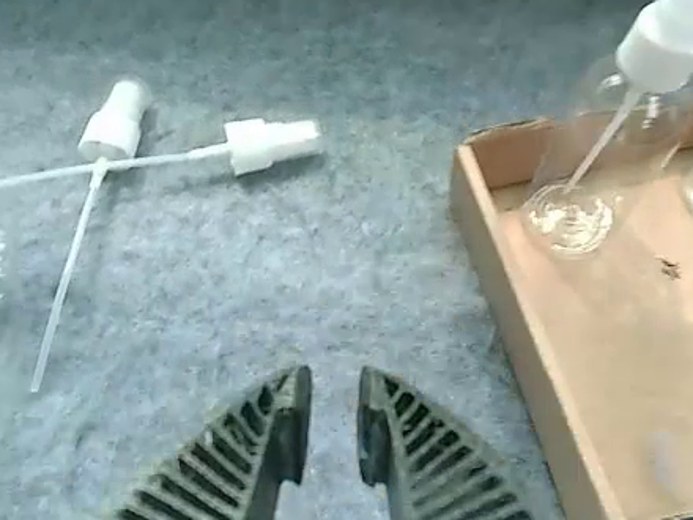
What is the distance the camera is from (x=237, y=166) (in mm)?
314

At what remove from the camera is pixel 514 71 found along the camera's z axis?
35.4 cm

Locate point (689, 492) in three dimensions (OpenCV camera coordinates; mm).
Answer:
(128, 87, 262)

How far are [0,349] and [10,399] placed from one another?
0.022 meters

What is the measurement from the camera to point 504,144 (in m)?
0.292

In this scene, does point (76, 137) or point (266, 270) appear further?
point (76, 137)

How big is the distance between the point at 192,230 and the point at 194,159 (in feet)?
0.124

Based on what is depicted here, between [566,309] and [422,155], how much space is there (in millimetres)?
97

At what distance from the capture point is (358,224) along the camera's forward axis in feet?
1.033

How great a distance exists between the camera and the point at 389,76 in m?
0.353

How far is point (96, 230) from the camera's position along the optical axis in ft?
1.033

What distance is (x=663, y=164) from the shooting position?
0.255 meters

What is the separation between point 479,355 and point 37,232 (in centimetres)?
19.7

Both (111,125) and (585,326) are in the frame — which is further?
(111,125)

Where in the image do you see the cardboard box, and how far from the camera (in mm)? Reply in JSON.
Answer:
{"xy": [635, 350], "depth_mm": 286}

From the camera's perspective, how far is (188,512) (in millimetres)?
92

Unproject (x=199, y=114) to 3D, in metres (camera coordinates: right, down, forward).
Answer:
(-0.071, -0.070, 0.343)

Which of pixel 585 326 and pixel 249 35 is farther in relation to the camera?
pixel 249 35
